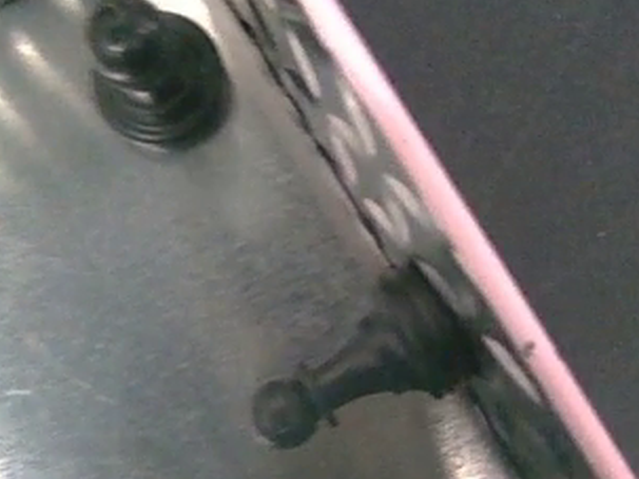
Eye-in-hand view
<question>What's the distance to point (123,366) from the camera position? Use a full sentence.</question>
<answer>The distance from the camera to point (123,366) is 10.2 centimeters.</answer>
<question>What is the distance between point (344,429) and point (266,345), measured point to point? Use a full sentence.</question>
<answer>The real-world distance between point (344,429) and point (266,345) is approximately 1.4 centimeters.</answer>
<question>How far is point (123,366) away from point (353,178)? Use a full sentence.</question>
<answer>The real-world distance between point (123,366) and point (353,178) is approximately 3.7 centimeters.</answer>
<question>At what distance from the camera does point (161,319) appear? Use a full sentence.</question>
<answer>Measured from the camera, point (161,319) is 10.2 centimeters away.</answer>
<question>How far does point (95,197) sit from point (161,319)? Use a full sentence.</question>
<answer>The segment joining point (161,319) and point (95,197) has a length of 1.7 centimeters.</answer>
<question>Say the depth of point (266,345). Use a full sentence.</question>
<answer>The distance between the lens and point (266,345) is 10.3 centimeters.</answer>
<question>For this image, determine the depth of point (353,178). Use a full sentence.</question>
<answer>Measured from the camera, point (353,178) is 9.5 centimeters away.</answer>
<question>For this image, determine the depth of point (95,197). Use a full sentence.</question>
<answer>The camera is separated from point (95,197) by 10.2 centimeters.</answer>
